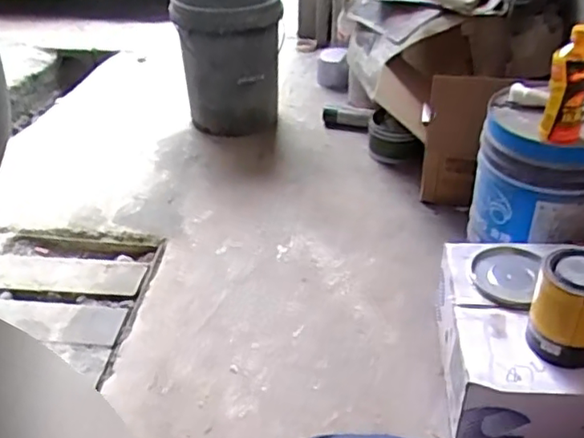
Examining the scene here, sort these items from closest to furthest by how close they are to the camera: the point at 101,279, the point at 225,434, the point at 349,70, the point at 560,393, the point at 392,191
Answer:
1. the point at 560,393
2. the point at 225,434
3. the point at 101,279
4. the point at 392,191
5. the point at 349,70

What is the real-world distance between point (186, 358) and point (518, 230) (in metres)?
0.69

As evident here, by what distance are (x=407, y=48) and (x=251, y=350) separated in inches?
38.67

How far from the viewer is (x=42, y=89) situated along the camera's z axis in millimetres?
2370

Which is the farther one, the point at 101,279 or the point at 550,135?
the point at 101,279

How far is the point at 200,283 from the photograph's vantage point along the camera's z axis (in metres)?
1.32

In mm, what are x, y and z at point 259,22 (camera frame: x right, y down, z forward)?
(-86, -517, 1620)

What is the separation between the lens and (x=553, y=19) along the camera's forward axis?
165.6cm

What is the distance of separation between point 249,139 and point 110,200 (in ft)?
1.53

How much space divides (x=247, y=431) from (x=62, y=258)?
0.66 meters

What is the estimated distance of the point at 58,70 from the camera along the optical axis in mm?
2386

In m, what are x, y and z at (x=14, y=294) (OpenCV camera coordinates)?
(-0.588, 0.161, 1.303)

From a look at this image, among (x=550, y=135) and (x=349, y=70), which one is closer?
(x=550, y=135)

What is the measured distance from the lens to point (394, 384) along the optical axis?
1.10 metres

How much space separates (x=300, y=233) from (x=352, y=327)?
0.31m

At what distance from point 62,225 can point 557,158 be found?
3.743 feet

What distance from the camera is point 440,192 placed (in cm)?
154.4

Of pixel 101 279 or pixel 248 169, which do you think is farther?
pixel 248 169

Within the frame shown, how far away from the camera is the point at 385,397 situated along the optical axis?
1083mm

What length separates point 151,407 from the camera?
1.06 m

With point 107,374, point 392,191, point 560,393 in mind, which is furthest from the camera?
point 392,191

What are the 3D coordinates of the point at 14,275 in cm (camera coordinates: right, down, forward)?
(-60.6, 12.3, 134.0)

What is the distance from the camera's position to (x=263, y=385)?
109.4 centimetres
